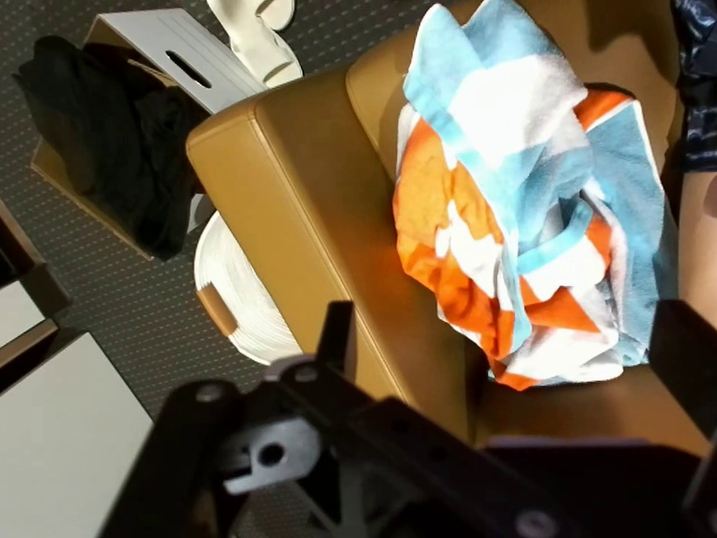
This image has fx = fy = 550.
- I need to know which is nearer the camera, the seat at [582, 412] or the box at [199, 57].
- The seat
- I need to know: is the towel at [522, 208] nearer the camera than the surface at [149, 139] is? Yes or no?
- Yes
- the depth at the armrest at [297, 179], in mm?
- 585 millimetres
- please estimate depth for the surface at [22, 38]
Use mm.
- 1422 millimetres
